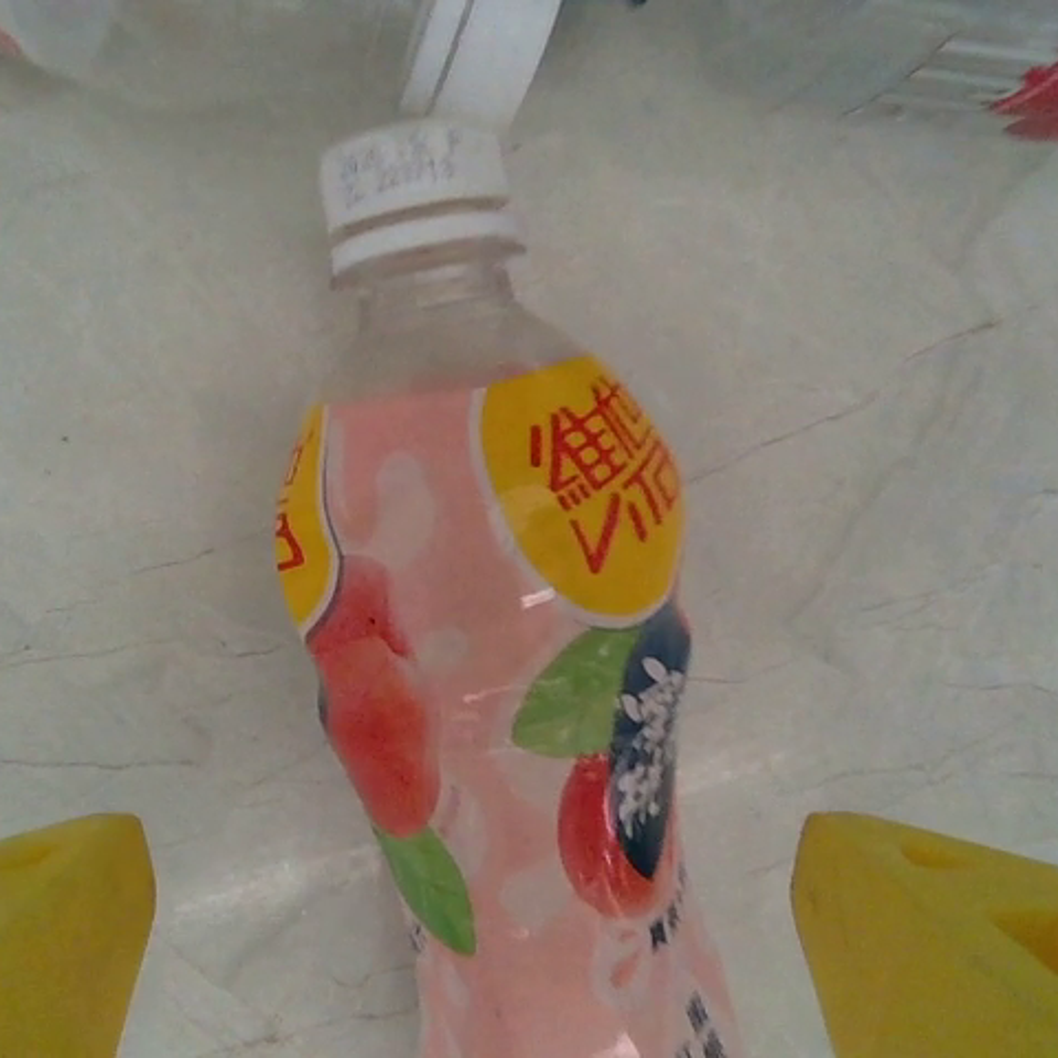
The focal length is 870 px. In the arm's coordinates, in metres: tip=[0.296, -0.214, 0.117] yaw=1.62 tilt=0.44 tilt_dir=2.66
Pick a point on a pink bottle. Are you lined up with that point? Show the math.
Pink bottle: at (501, 728)
Going straight down, the gripper lands at: (414, 753)
Error right in the picture ≈ 0.012 m
Error up in the picture ≈ 0.003 m
Picture right, in the arm's axes = (cos(yaw), sin(yaw)) = (cos(1.62), sin(1.62)) = (-0.049, 0.999)
Picture up, in the arm's axes = (-sin(yaw), cos(yaw)) = (-0.999, -0.049)
Move = error right × picture right + error up × picture up = 0.012 × (-0.049, 0.999) + 0.003 × (-0.999, -0.049) = (-0.004, 0.012) m
Target = tip + move = (0.296, -0.214) + (-0.004, 0.012) = (0.292, -0.202) m
Distance to move = √((-0.004)² + 0.012²) = 0.013 m
Lined up (within 0.02 m)? 0.013 < 0.02, so yes
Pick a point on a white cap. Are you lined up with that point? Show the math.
White cap: at (413, 188)
Going straight down, the gripper lands at: (414, 753)
Error right in the picture ≈ 0.002 m
Error up in the picture ≈ 0.083 m
Picture right, in the arm's axes = (cos(yaw), sin(yaw)) = (cos(1.62), sin(1.62)) = (-0.049, 0.999)
Picture up, in the arm's axes = (-sin(yaw), cos(yaw)) = (-0.999, -0.049)
Move = error right × picture right + error up × picture up = 0.002 × (-0.049, 0.999) + 0.083 × (-0.999, -0.049) = (-0.083, -0.002) m
Target = tip + move = (0.296, -0.214) + (-0.083, -0.002) = (0.213, -0.216) m
Distance to move = √((-0.083)² + (-0.002)²) = 0.083 m
Lined up (within 0.02 m)? 0.083 ≥ 0.02, so no
